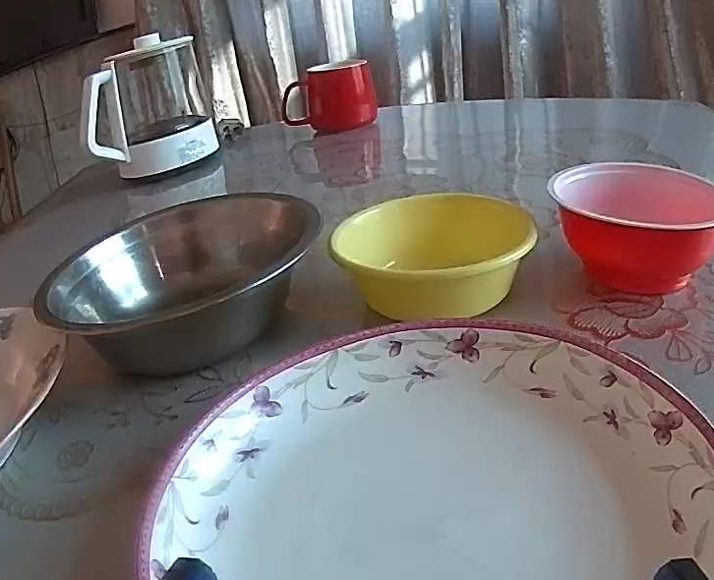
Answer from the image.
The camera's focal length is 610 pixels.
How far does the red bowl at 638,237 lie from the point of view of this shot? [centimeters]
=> Approximately 29.9 cm.
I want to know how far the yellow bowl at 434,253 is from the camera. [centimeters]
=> Approximately 37.9 cm.
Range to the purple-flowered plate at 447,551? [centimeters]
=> Approximately 19.3 cm.
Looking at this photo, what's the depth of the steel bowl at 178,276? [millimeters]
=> Approximately 384 mm.
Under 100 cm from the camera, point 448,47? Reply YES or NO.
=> NO.
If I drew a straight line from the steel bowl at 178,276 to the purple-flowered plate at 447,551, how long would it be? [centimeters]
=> Approximately 26.2 cm.
